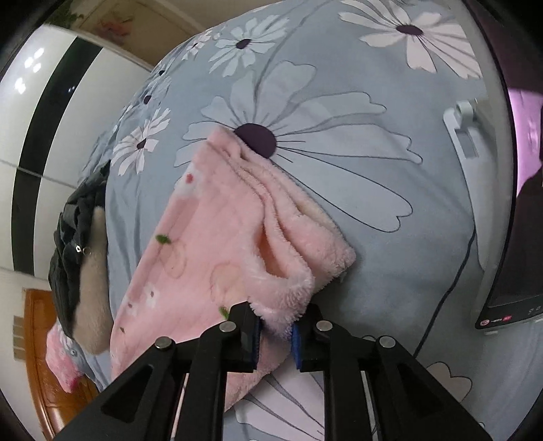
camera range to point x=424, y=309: 84 millimeters.
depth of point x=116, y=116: 672 millimeters.
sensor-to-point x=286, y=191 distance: 134 millimeters.
